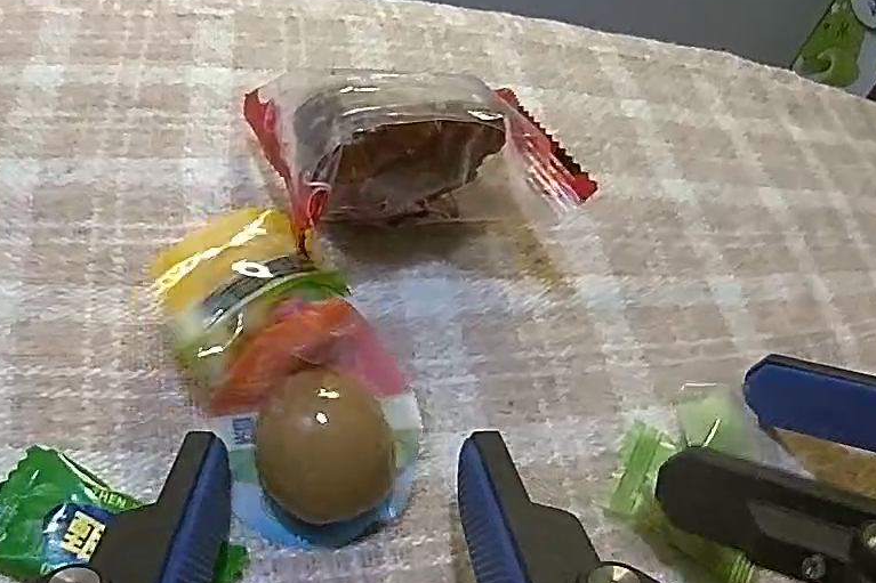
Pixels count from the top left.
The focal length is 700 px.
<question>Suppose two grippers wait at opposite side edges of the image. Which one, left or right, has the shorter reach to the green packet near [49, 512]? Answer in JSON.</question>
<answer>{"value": "left"}</answer>
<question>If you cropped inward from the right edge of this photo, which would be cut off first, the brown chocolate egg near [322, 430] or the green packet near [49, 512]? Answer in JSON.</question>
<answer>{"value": "the brown chocolate egg"}</answer>
